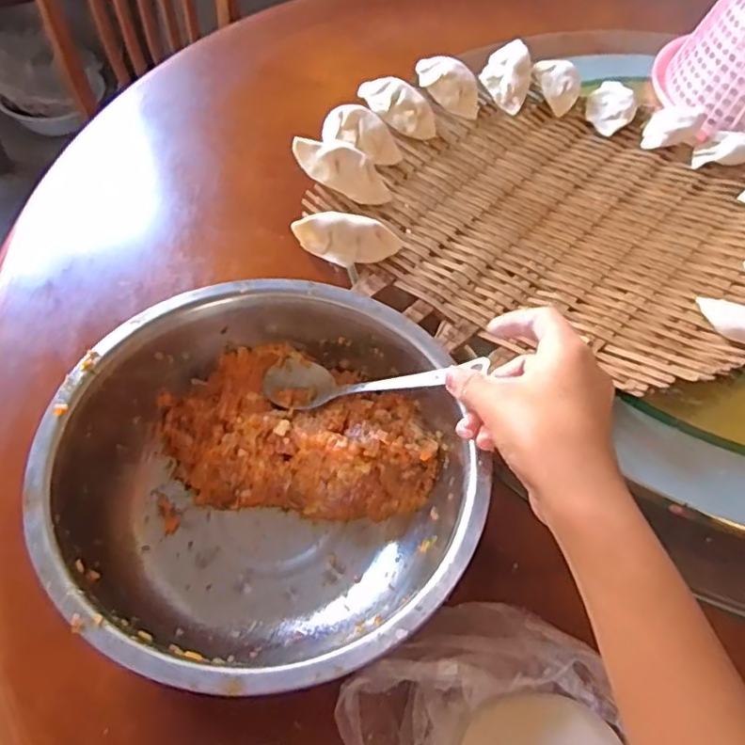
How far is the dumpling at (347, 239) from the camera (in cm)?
44.3
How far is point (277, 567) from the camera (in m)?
0.32
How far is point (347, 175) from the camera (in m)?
0.47
